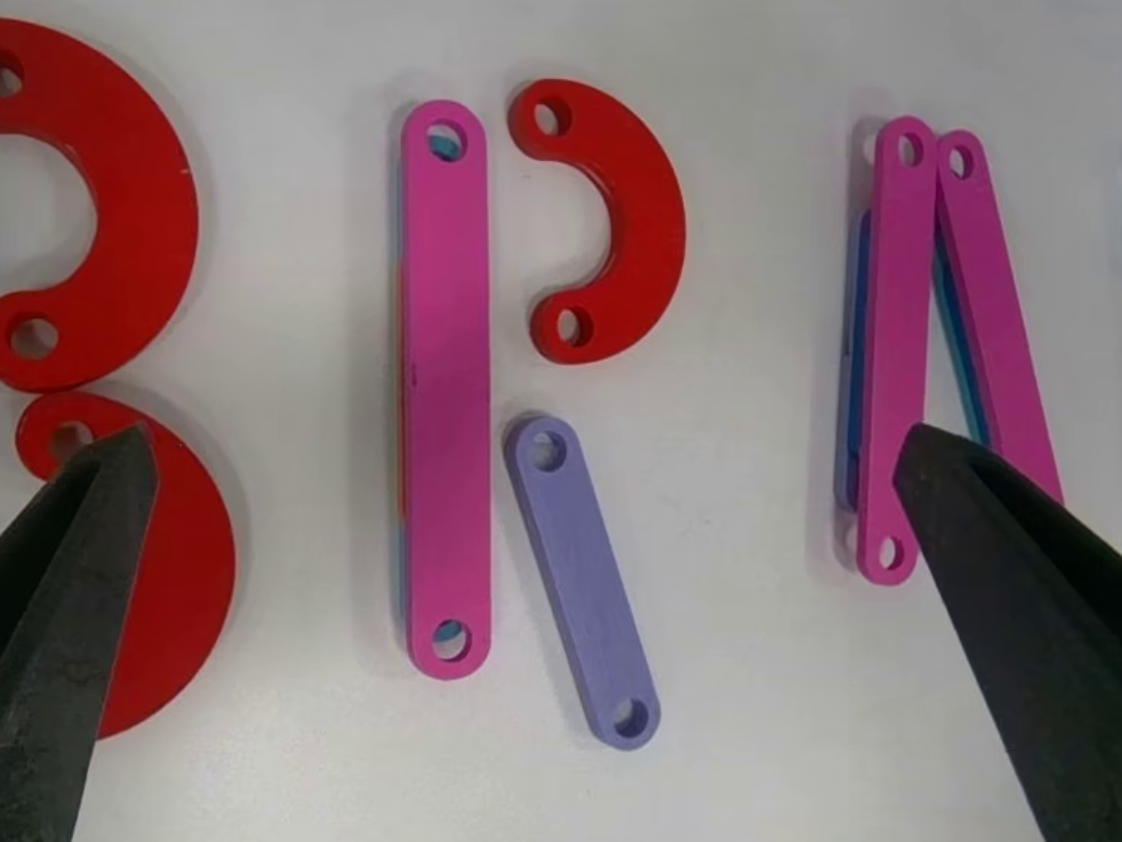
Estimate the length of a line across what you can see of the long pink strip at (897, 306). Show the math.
Physical span ~ 13.1 cm
Endpoints: (883, 584), (908, 117)
Apparent span = sqrt((908 - 883)**2 + (584 - 117)**2) = 468 px
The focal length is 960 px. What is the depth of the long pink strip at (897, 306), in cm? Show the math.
Distance from the camera = focal length * physical span / apparent span = 960 * 13.1 / 468 = 26.9 cm
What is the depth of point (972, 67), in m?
0.291
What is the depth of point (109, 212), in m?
0.193
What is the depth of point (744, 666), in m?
0.265
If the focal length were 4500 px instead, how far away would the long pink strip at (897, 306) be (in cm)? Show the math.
Distance from the camera = focal length * physical span / apparent span = 4500 * 13.1 / 468 = 126.0 cm
